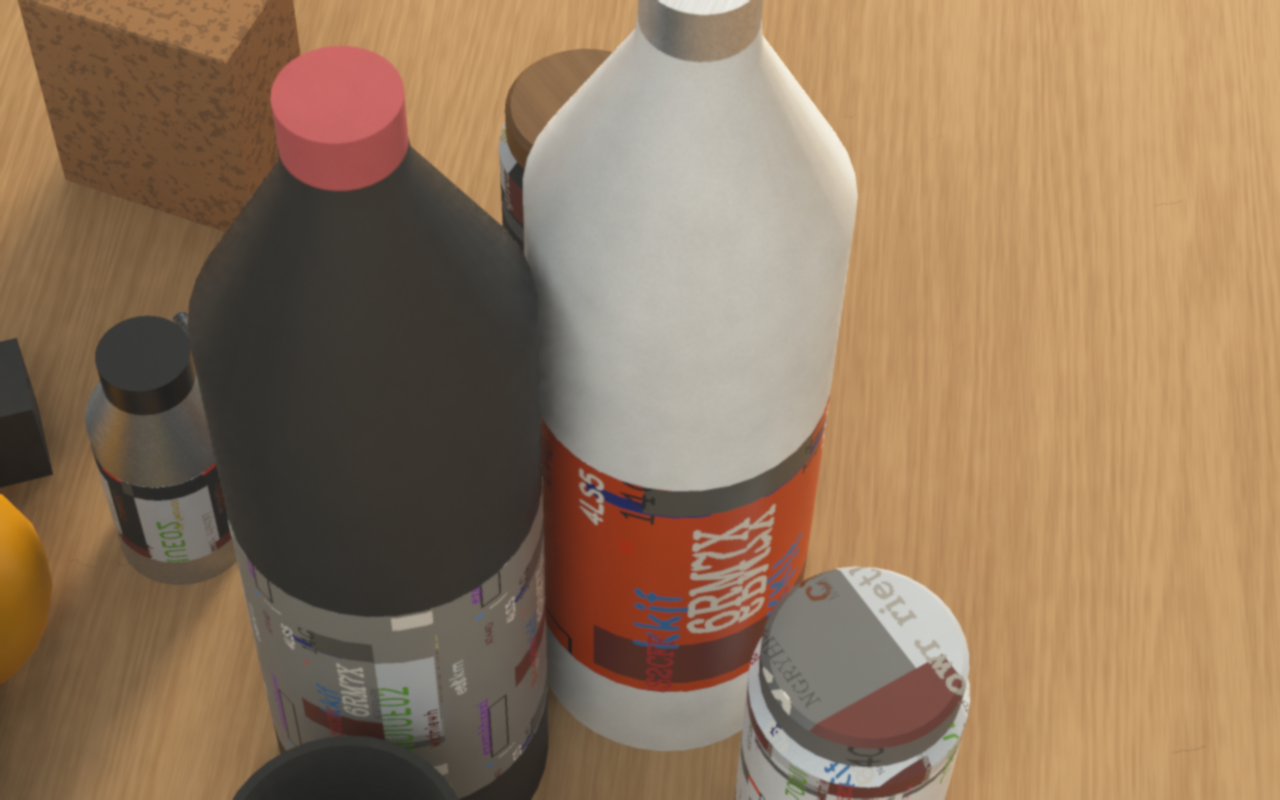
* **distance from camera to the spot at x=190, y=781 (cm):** 77.8
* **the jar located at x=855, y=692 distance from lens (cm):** 65.4
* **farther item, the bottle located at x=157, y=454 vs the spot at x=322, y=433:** bottle located at x=157, y=454
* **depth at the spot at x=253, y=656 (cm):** 80.6
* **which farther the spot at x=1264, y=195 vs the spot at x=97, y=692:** spot at x=1264, y=195
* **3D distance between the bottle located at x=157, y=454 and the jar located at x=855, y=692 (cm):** 24.7
